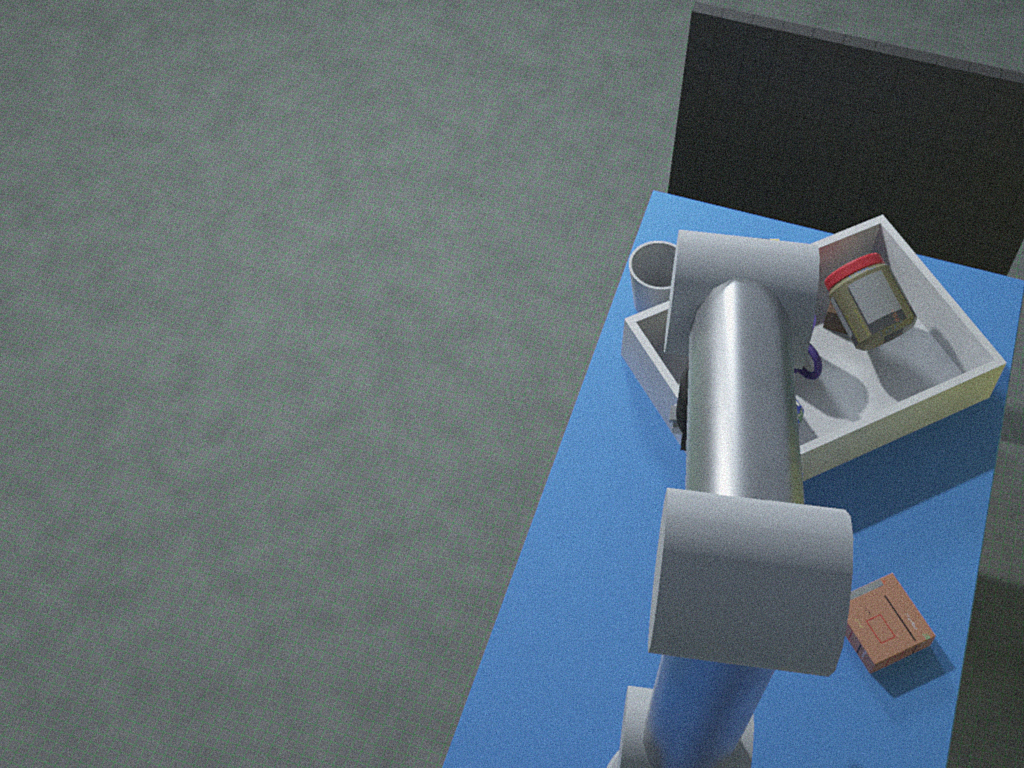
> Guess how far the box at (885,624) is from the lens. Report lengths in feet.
From the look of it, the box at (885,624) is 5.1 feet from the camera.
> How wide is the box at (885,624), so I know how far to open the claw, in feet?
The box at (885,624) is roughly 0.3 feet across.
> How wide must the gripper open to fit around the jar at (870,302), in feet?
The breadth of the jar at (870,302) is about 0.3 feet.
